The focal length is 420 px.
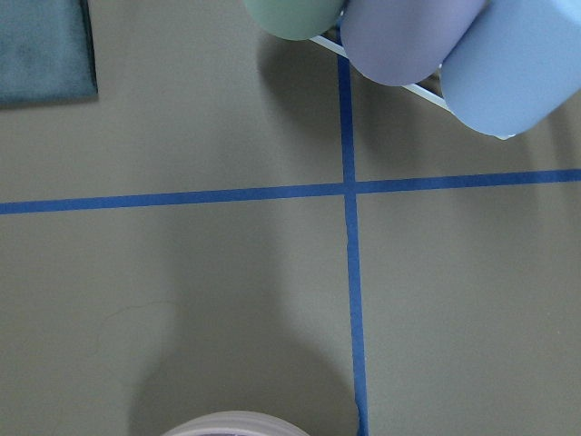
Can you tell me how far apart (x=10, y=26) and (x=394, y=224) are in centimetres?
37.6

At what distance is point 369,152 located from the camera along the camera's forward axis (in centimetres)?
35.4

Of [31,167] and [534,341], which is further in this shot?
[31,167]

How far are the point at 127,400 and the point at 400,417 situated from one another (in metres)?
0.237

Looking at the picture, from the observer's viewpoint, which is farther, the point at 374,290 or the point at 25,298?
the point at 25,298

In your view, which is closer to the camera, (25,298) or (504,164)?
(504,164)

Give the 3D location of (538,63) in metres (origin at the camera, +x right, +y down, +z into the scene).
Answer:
(0.127, -0.079, 0.216)

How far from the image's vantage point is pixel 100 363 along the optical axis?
1.221 ft

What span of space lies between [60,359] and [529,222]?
16.62 inches

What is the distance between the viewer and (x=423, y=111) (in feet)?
1.150

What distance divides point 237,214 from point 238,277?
5.4cm

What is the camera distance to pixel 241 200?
14.26 inches

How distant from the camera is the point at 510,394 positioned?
346mm

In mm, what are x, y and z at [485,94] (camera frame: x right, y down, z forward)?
(117, -74, 254)

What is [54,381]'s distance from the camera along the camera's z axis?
37.5 centimetres

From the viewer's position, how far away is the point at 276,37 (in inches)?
14.15

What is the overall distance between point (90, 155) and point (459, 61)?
12.09 inches

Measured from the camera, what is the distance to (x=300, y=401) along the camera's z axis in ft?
1.178

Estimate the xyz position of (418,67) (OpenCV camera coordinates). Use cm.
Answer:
(8.3, -9.7, 27.4)

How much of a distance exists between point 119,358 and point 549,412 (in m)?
0.368

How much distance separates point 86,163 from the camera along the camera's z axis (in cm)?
37.2
